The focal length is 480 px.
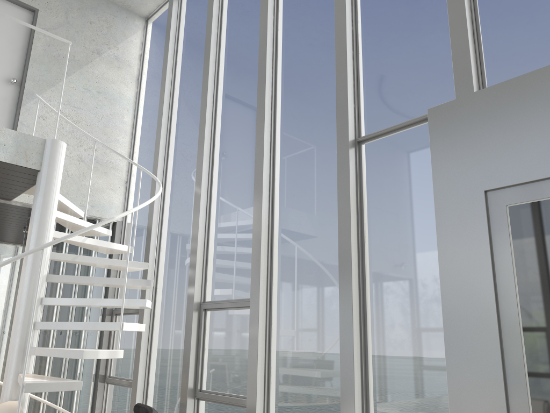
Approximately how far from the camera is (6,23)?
18.2 feet

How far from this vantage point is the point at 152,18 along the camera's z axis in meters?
6.73

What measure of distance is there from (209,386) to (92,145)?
3.39m

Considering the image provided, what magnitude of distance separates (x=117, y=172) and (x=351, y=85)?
3660mm

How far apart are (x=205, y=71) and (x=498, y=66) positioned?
3.15 metres

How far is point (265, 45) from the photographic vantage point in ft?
14.4

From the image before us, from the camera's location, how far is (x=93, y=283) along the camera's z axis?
4182 millimetres

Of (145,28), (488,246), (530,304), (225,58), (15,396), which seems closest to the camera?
(530,304)

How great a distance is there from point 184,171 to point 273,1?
1.97 metres

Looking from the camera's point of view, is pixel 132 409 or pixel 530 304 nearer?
pixel 530 304

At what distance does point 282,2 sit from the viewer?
4519mm

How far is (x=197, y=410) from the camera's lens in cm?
421

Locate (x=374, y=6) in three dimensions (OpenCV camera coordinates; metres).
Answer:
(0.76, -1.52, 3.64)

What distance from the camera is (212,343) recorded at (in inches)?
167

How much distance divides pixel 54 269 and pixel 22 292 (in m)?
1.67

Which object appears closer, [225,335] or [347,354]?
[347,354]

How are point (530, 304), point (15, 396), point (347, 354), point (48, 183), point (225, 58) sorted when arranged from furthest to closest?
point (225, 58) → point (48, 183) → point (15, 396) → point (347, 354) → point (530, 304)

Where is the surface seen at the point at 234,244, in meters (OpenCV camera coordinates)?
(-0.36, 0.35, 4.30)

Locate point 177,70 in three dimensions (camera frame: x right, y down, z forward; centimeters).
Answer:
(-120, -167, 584)

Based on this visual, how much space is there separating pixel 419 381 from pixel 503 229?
1000 mm

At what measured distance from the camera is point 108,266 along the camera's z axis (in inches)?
179

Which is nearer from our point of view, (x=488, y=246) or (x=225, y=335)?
(x=488, y=246)

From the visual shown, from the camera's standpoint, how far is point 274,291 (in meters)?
3.81
